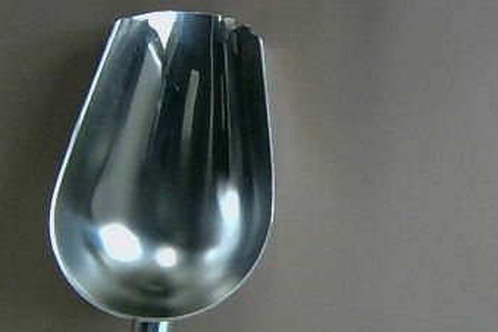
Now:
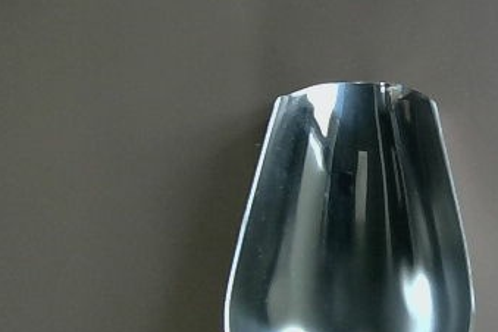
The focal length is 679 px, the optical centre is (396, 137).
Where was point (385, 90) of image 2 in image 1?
[222, 21]
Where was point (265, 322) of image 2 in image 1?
[89, 217]
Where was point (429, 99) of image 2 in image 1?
[258, 36]
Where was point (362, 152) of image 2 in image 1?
[194, 75]
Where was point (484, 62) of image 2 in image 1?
[316, 8]
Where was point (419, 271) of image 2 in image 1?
[232, 185]
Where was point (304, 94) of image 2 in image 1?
[145, 19]
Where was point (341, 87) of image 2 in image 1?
[180, 15]
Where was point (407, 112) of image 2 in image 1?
[235, 46]
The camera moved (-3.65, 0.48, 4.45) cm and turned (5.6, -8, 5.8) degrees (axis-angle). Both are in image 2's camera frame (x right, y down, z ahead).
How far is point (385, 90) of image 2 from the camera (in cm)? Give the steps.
Same point in image 1: (222, 21)
Lens distortion: small
With the camera's turn undone = (222, 21) rotated by (-5.6, 8, -5.8) degrees = (314, 103)
Disparity in x = 314 - 385 = -71 px
Pixels from centre = 314 - 396 = -82 px
Depth = (focal length * move right - pixels from centre * move ahead) / disparity = (679 * (-3.65) - (-82) * 4.45) / (-71) = (-2478.35 - (-364.9)) / (-71) = -2113.45 / (-71) = 29.8 cm
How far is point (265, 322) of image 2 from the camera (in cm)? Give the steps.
Same point in image 1: (89, 217)
Lens distortion: small
With the camera's turn undone = (89, 217) rotated by (-5.6, 8, -5.8) degrees = (205, 305)
Disparity in x = 205 - 265 = -60 px
Pixels from centre = 205 - 396 = -191 px
Depth = (focal length * move right - pixels from centre * move ahead) / disparity = (679 * (-3.65) - (-191) * 4.45) / (-60) = (-2478.35 - (-849.95)) / (-60) = -1628.4 / (-60) = 27.1 cm
